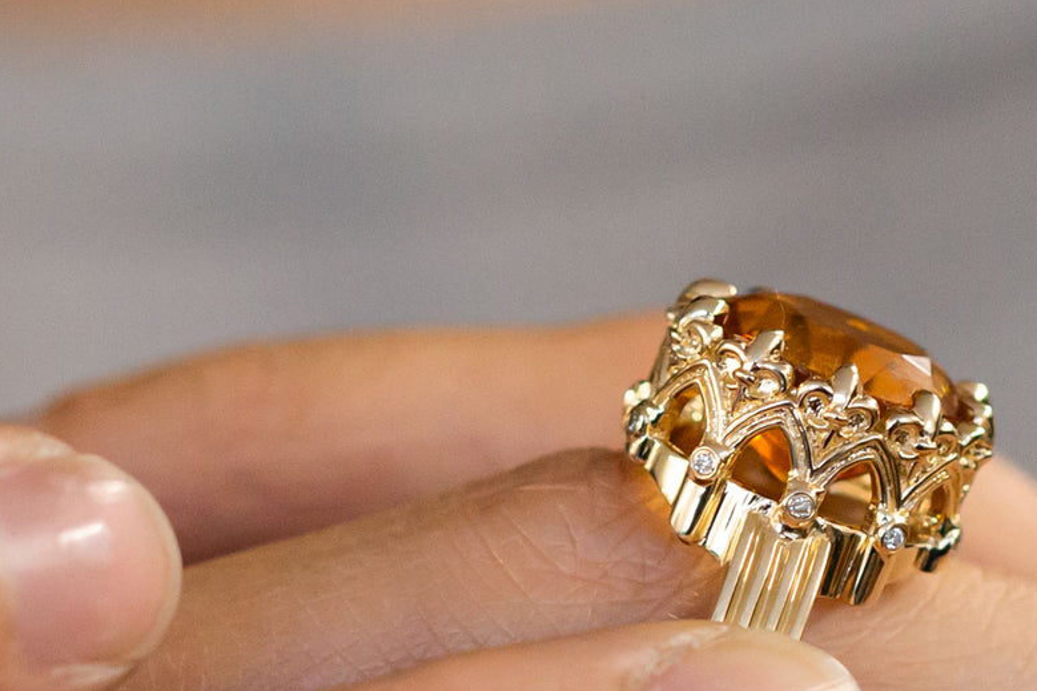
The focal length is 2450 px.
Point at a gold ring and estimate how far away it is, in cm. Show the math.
Pixel: (804, 450)
Edges: (656, 360), (956, 543)
Apparent span = sqrt((956 - 656)**2 + (543 - 360)**2) = 351 px
True span ~ 1.9 cm
Distance from the camera = focal length * true span / apparent span = 2450 * 1.9 / 351 = 13.3 cm
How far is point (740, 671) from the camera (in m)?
0.12
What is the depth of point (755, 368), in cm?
13.1
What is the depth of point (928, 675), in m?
0.14
